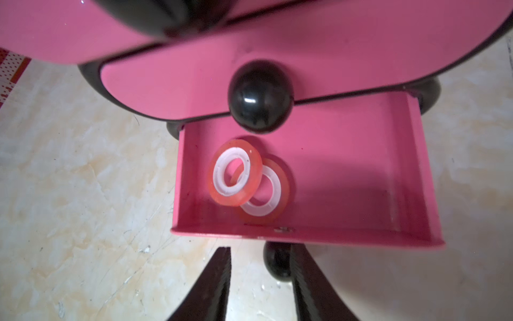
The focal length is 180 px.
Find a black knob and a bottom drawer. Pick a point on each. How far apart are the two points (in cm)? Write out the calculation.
Black knob: pixel (260, 92), depth: about 7.4 cm
Bottom drawer: pixel (348, 147), depth: about 14.4 cm
Gap in the image plane: about 7.3 cm
Depth gap = 14.4 - 7.4 = 7.0 cm
Total distance = sqrt(gap in the image plane^2 + depth gap^2) = sqrt(7.3^2 + 7.0^2) = 10.1 cm
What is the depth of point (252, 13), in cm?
6.5
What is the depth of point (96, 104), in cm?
28.3
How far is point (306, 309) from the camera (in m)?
0.075
